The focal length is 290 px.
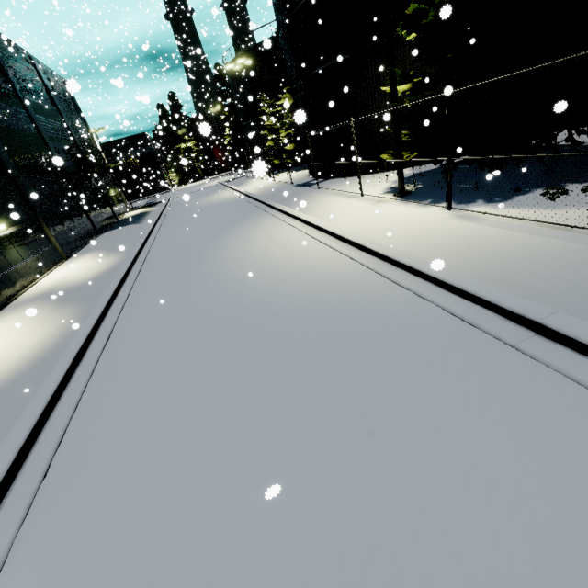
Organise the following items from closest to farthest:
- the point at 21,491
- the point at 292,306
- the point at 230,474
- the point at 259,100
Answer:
the point at 230,474, the point at 21,491, the point at 292,306, the point at 259,100

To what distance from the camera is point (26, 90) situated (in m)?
23.1

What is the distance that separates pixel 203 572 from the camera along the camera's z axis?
2.67 m

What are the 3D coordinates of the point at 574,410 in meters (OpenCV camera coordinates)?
(2.93, 1.21, 3.07)

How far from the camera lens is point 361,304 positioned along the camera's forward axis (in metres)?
5.84

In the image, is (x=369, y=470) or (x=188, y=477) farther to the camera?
(x=188, y=477)

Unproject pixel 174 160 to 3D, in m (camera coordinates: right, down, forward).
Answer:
(-26.46, -29.50, 64.88)

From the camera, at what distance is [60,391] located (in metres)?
5.61

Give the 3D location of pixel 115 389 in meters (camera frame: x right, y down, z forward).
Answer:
(-3.33, 1.77, 5.48)

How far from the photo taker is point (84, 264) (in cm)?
1648

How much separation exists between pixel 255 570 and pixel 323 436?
1377 mm

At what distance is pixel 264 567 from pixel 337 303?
431cm

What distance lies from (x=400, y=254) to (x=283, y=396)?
4226mm

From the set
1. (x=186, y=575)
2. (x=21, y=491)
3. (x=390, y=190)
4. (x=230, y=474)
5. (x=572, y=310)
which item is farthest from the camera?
(x=390, y=190)

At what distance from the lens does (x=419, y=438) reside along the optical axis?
3.23m

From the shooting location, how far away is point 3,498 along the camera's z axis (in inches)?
151

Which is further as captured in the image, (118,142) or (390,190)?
(118,142)

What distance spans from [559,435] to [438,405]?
1.08 meters

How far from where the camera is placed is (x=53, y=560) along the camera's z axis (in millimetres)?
3082

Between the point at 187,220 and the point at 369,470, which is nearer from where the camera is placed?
the point at 369,470

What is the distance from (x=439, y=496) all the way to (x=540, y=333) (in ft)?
8.85

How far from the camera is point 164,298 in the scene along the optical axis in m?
8.90

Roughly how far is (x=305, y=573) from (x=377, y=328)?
3414 mm
